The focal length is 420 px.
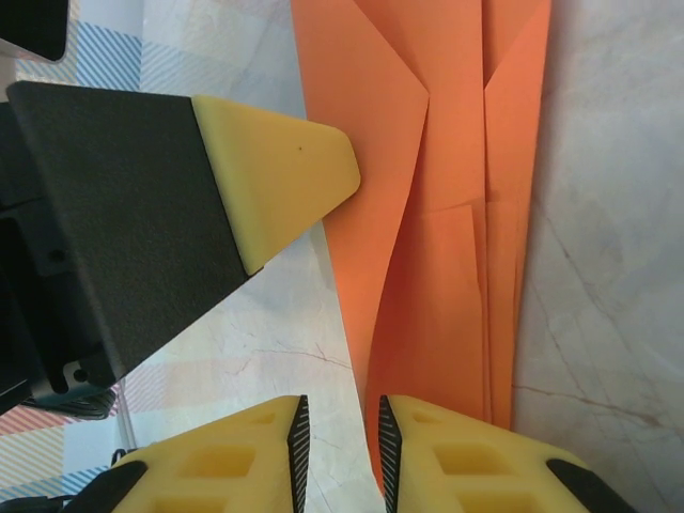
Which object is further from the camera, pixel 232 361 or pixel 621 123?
pixel 232 361

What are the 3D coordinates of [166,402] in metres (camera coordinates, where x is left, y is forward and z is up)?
(0.152, 0.371, -0.128)

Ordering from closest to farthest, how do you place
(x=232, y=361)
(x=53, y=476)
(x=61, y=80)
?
(x=232, y=361), (x=61, y=80), (x=53, y=476)

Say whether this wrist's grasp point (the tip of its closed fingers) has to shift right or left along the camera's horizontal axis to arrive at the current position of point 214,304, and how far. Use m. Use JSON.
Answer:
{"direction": "left", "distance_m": 0.026}

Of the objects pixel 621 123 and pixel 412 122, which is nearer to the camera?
pixel 621 123

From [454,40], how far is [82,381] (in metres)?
0.109

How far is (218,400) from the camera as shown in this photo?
24.3cm

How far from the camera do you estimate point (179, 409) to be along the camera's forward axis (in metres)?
0.329

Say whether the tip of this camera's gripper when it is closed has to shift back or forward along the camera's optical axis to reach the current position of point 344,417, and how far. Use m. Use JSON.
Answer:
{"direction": "forward", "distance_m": 0.040}

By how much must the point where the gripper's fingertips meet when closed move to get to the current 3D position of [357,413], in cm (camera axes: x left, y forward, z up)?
(-0.5, 3.5, -1.2)

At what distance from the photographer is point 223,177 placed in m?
0.080

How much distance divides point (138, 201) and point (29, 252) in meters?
0.032

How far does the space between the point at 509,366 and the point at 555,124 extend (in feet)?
0.153

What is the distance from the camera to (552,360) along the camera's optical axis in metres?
0.077

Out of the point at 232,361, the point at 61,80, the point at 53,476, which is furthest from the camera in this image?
the point at 53,476

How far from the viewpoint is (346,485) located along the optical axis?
131mm

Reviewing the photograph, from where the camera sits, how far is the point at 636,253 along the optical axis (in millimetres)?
65

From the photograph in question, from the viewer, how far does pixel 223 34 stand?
0.251 m

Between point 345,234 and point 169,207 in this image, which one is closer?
point 169,207

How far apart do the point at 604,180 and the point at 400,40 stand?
0.059m

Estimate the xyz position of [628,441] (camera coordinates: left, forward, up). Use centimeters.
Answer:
(-4.6, 6.6, -2.9)

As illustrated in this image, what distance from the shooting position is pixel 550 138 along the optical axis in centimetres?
7.8

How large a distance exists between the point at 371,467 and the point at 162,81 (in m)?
0.431

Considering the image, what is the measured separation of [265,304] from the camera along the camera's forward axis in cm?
18.7

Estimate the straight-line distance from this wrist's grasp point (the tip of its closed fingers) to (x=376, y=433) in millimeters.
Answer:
23

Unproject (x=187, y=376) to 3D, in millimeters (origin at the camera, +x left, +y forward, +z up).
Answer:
(109, 304, -86)

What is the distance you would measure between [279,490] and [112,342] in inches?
1.71
